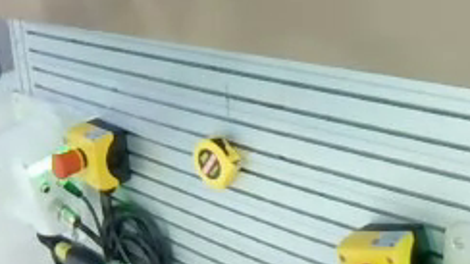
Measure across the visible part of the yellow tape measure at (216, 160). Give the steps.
Physical size ~ 6.2 cm
Edges: (206, 140), (229, 186)
Size in the image = sqrt((229 - 206)**2 + (186 - 140)**2) = 51 px
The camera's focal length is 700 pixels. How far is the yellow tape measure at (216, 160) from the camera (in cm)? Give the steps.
Distance = focal length * physical size / size in the image = 700 * 6.2 / 51 = 85.1 cm
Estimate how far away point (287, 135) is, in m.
0.764
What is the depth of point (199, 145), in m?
0.830
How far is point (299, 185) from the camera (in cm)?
77.3
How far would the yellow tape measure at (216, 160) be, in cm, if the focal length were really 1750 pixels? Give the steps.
Distance = focal length * physical size / size in the image = 1750 * 6.2 / 51 = 212.7 cm
